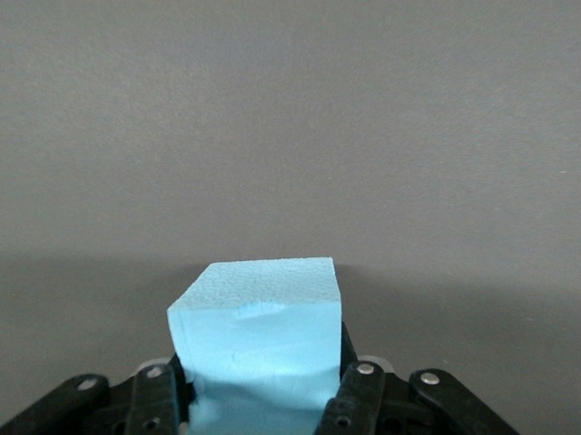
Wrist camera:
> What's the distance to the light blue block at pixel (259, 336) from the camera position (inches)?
Maybe 4.6in.
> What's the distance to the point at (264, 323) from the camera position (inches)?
Maybe 4.6in.
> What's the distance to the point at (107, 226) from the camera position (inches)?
Maybe 7.5in.
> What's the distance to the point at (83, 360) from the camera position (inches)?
Maybe 7.7in.
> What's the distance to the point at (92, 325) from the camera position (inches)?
Maybe 7.7in.
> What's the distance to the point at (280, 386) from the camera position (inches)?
Maybe 4.8in.
